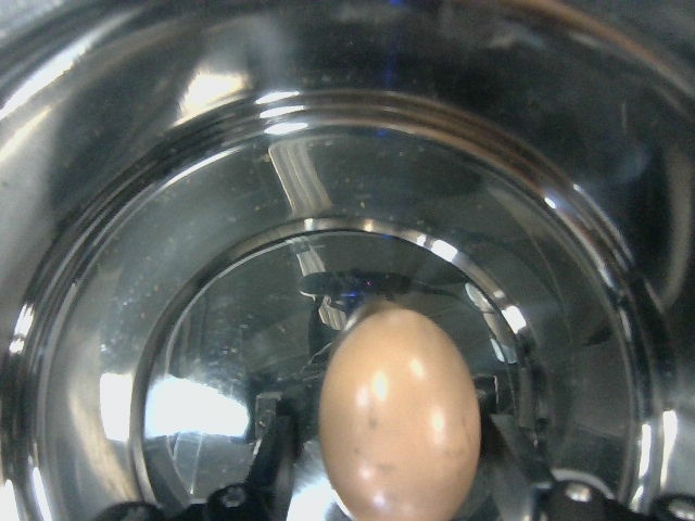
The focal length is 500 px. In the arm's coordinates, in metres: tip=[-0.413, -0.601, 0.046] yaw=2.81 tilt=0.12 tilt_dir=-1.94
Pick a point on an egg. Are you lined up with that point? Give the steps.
Egg: pixel (401, 418)
Where the gripper would land: (389, 442)
Offset right in the image ≈ 0.001 m
Offset up in the image ≈ 0.015 m
Image right, in the arm's axes = (cos(yaw), sin(yaw)) = (cos(2.81), sin(2.81)) = (-0.946, 0.326)
Image up, in the arm's axes = (-sin(yaw), cos(yaw)) = (-0.326, -0.946)
Move = offset right × image right + offset up × image up = 0.001 × (-0.946, 0.326) + 0.015 × (-0.326, -0.946) = (-0.006, -0.014) m
Target = tip + move = (-0.413, -0.601) + (-0.006, -0.014) = (-0.419, -0.615) m
Distance to move = √((-0.006)² + (-0.014)²) = 0.015 m
Lined up (within 0.02 m)? 0.015 < 0.02, so yes
